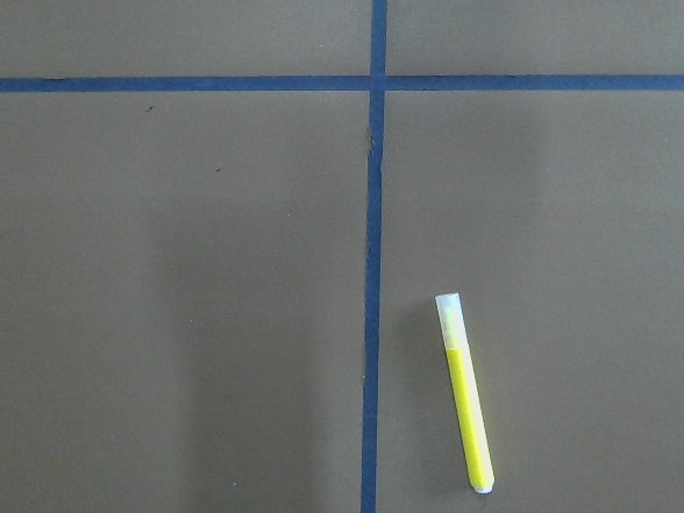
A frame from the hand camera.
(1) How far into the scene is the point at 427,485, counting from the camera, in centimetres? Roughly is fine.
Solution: Roughly 36 centimetres from the viewpoint.
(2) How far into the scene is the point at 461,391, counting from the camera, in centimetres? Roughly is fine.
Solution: Roughly 35 centimetres from the viewpoint.
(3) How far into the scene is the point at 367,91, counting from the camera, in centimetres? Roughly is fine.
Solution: Roughly 37 centimetres from the viewpoint.
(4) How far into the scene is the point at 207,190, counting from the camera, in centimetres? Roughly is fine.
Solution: Roughly 38 centimetres from the viewpoint.
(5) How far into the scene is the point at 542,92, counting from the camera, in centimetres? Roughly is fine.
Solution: Roughly 36 centimetres from the viewpoint.
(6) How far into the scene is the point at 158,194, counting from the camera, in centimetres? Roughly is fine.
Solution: Roughly 38 centimetres from the viewpoint.
